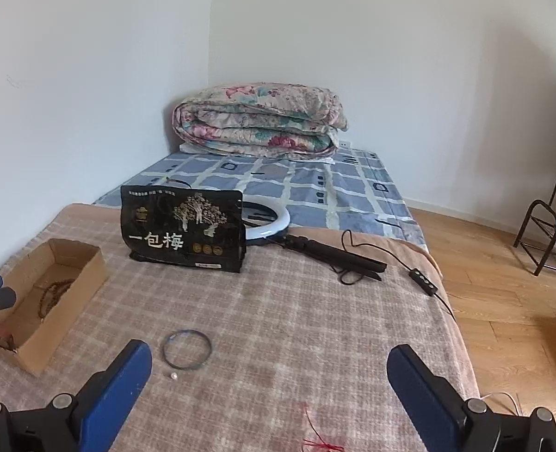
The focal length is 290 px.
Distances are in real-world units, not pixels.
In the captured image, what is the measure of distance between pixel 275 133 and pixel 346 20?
2.776ft

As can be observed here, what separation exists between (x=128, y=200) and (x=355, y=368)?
0.471 m

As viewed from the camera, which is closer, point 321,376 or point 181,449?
point 181,449

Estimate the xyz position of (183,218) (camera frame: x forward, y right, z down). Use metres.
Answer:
(0.479, -0.164, -0.015)

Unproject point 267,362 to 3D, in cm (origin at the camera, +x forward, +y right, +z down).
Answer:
(34.0, -1.3, 17.7)

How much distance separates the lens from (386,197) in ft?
3.130

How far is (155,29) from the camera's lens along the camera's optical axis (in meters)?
0.885

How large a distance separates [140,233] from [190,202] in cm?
11.9

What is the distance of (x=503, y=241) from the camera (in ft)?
4.797

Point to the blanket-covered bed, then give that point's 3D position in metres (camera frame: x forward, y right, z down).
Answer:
[310,307], at (0.441, 0.052, 0.130)

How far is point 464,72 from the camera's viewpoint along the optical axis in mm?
1230

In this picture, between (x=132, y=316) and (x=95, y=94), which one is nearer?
(x=132, y=316)

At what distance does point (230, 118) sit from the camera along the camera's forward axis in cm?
115.4

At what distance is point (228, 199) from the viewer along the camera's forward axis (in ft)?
1.511

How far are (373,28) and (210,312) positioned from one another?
1.618 m

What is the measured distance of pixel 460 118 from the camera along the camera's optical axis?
1.369 metres

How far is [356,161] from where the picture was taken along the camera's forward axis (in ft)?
4.377

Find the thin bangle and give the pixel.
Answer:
(187, 348)

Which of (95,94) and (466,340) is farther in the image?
(466,340)
